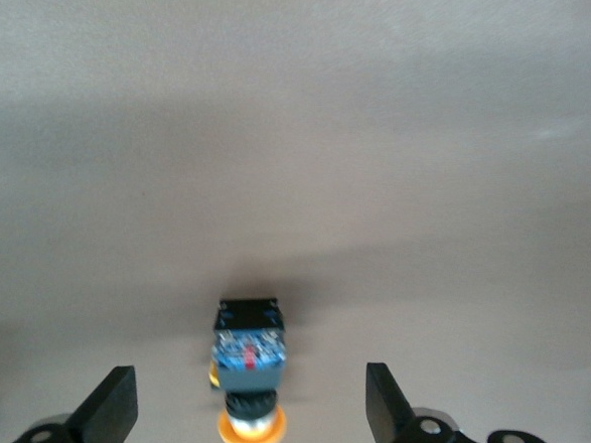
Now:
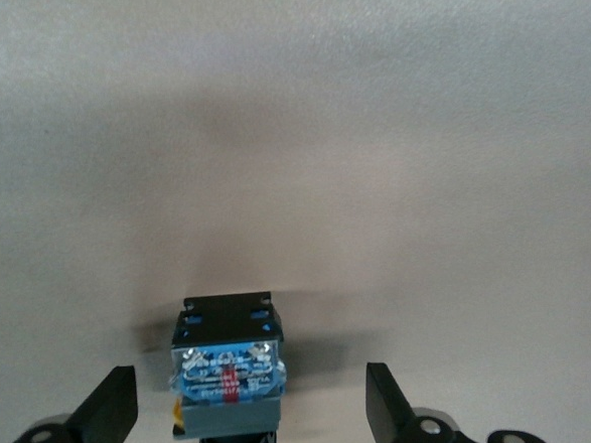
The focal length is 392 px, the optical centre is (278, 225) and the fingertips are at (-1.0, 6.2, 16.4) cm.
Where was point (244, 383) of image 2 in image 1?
[259, 357]
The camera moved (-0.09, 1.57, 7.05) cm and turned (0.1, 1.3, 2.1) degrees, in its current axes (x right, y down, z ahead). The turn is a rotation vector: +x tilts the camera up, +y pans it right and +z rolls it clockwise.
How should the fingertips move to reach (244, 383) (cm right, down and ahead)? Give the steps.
Match in image 1: (259, 357)
Lens distortion: small, but the shift is too small to rely on once the turn is undone
Depth ~ 12.6 cm
Right of the camera = (x - centre x) * depth / focal length = (244 - 278) * 12.6 / 392 = -1.1 cm
Down from the camera = (y - centre y) * depth / focal length = (383 - 225) * 12.6 / 392 = 5.1 cm
From the fingertips = (right, down, depth) - fingertips = (-1.1, 5.1, 12.6) - (-1.0, 6.2, 16.4) = (-0.1, -1.1, -3.8) cm
Between the fingers? maybe
